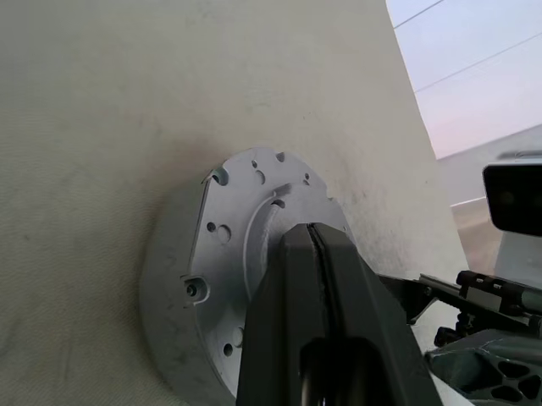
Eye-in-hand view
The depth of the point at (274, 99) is 18.9 centimetres.
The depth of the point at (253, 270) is 9.9 centimetres.
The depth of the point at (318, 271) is 7.3 centimetres.
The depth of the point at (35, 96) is 9.1 centimetres.
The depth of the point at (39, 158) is 8.9 centimetres.
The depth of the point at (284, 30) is 22.0 centimetres.
